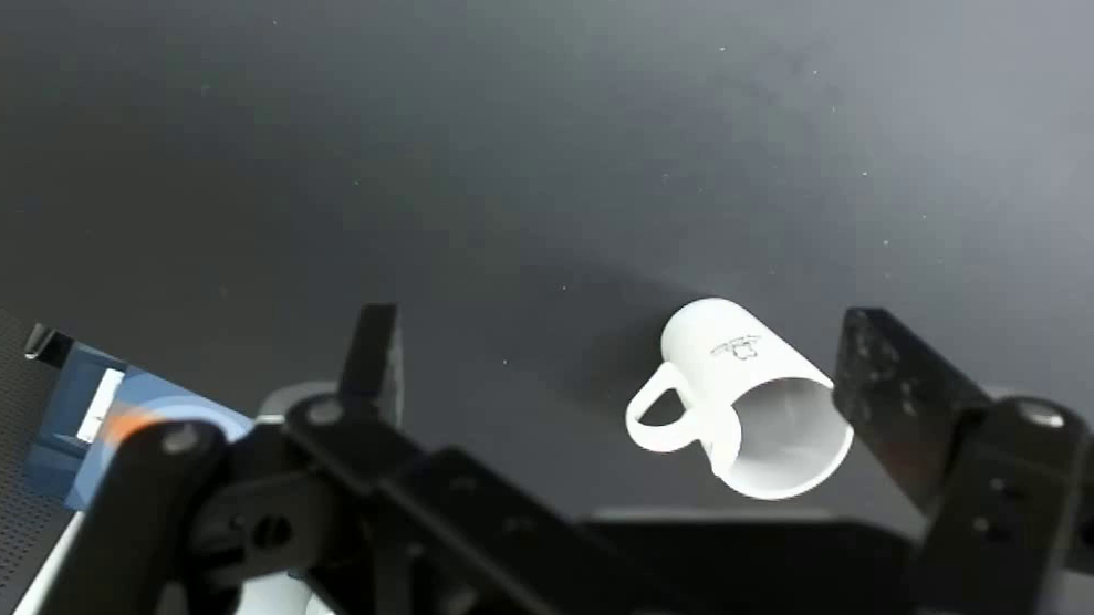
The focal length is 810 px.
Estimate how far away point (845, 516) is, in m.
0.651
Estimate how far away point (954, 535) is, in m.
0.084
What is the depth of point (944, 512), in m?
0.089
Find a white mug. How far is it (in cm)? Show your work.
Location: (769, 428)
Edge pixels: (662, 363), (848, 451)
Size in pixels = √((848 - 662)² + (451 - 363)²) = 206 px
Real size ≈ 12.5 cm
Distance from the camera = focal length × real size / size in pixels = 810 × 12.5 / 206 = 49.2 cm
